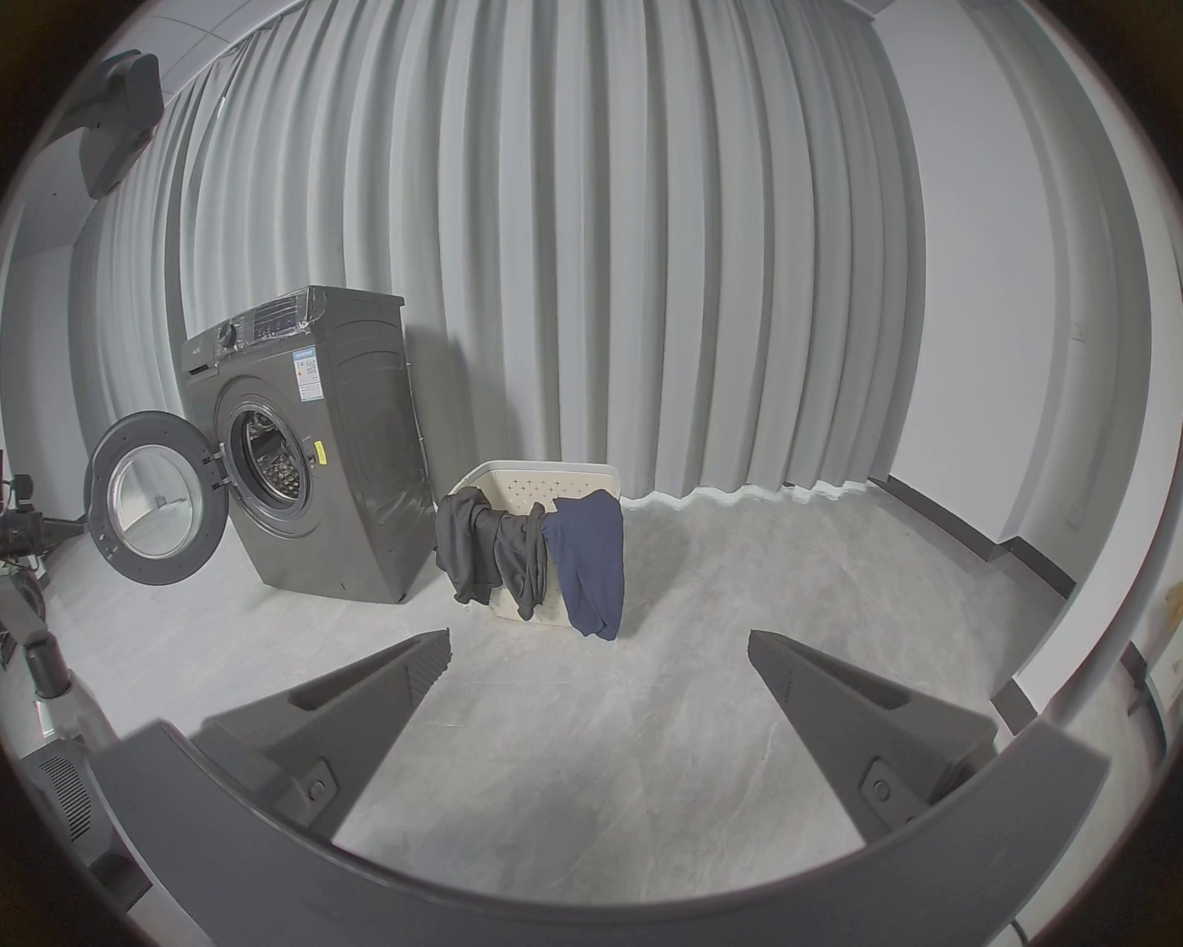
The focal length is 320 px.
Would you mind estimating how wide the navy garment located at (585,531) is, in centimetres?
around 12.5 centimetres
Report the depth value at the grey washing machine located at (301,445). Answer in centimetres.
around 58.7 centimetres
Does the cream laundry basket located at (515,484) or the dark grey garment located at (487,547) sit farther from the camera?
the cream laundry basket
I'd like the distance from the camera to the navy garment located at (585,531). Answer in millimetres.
around 580 millimetres
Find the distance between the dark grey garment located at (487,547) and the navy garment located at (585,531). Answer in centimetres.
around 21.2 centimetres
